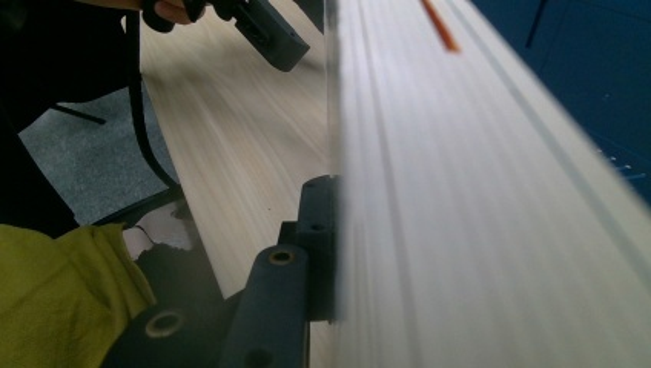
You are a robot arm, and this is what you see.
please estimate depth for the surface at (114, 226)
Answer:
That's 29.4 centimetres.
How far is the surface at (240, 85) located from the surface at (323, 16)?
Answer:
Somewhere around 8.7 centimetres.
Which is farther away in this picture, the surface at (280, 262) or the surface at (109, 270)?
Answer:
The surface at (109, 270) is the farther one.
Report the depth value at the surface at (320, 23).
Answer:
Close to 25.3 centimetres.
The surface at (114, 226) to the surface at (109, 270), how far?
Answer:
5.0 centimetres or so.
